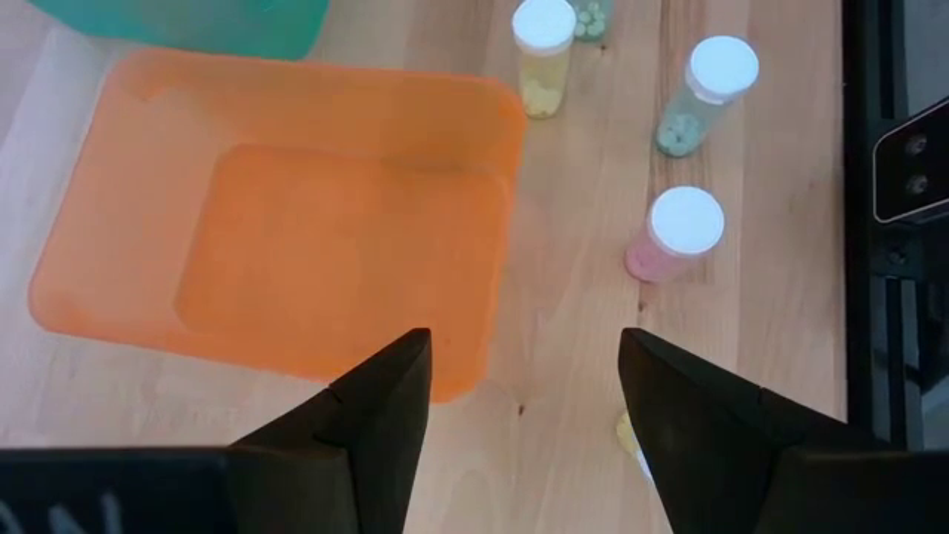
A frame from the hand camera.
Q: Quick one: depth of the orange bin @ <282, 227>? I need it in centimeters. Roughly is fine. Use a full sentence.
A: The range from the camera to the orange bin @ <282, 227> is 26cm.
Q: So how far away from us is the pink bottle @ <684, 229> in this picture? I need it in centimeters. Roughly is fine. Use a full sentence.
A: Relative to the camera, the pink bottle @ <684, 229> sits at a depth of 18cm.
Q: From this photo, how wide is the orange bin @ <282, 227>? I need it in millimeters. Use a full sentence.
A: The breadth of the orange bin @ <282, 227> is about 194mm.
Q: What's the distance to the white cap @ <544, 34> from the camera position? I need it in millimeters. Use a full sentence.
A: The range from the camera to the white cap @ <544, 34> is 201mm.
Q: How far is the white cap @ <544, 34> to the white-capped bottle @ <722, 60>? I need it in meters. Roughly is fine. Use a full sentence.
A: Going straight from the white cap @ <544, 34> to the white-capped bottle @ <722, 60> covers 0.07m.
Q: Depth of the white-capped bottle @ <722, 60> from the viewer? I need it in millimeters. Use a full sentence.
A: Measured from the camera, the white-capped bottle @ <722, 60> is 191mm away.
